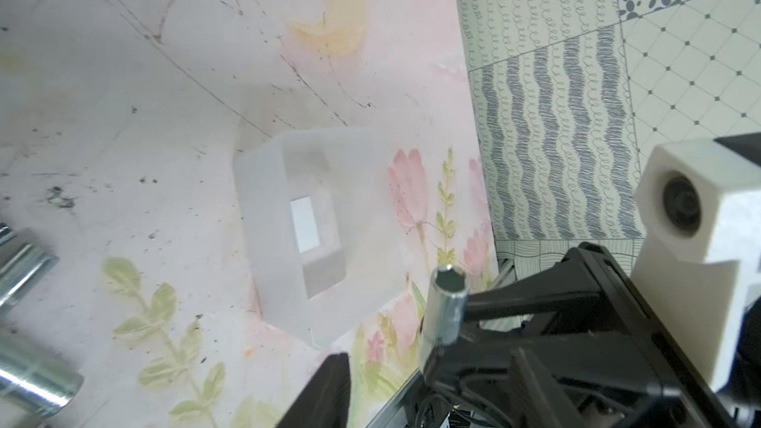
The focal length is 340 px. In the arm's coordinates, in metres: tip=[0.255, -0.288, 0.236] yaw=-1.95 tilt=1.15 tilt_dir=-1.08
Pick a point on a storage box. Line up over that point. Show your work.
Storage box: pixel (264, 197)
Where the gripper would land: (139, 328)
Offset right in the picture ~ 0.042 m
Offset up in the picture ~ 0.081 m
Picture right, in the arm's axes = (cos(yaw), sin(yaw)) = (cos(-1.95), sin(-1.95)) = (-0.370, -0.929)
Picture up, in the arm's axes = (-sin(yaw), cos(yaw)) = (0.929, -0.370)
Move = offset right * picture right + offset up * picture up = 0.042 * (-0.370, -0.929) + 0.081 * (0.929, -0.370) = (0.060, -0.069) m
New position = tip + move = (0.255, -0.288) + (0.060, -0.069) = (0.315, -0.357) m
Length of the move = sqrt(0.060**2 + (-0.069)**2) = 0.091 m
Already lined up (within 0.02 m)? 0.091 >= 0.02, so no
